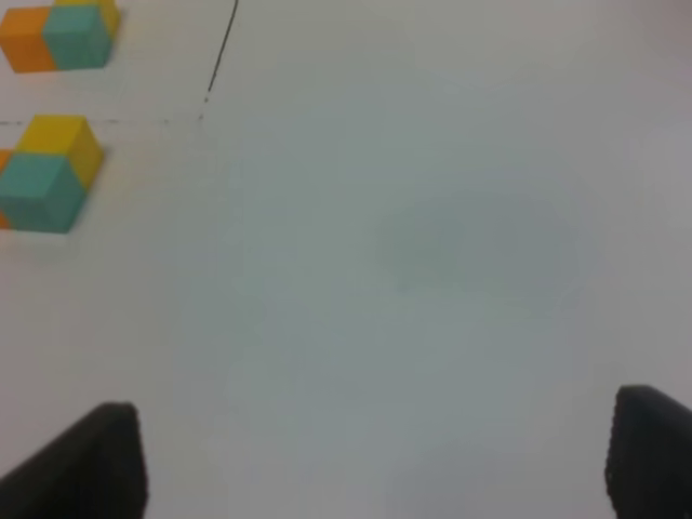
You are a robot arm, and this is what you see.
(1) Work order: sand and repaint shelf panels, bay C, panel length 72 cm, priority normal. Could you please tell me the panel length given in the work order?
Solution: The panel length given is 72 cm.
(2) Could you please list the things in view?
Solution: There are teal, orange and yellow blocks, a pale surface with dark lines on it, and two dark gripper fingers.
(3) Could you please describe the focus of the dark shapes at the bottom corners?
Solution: Blurry and out of focus
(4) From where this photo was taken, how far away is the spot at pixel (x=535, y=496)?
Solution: 31.2 cm
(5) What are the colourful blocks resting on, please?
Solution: A pale, smooth surface
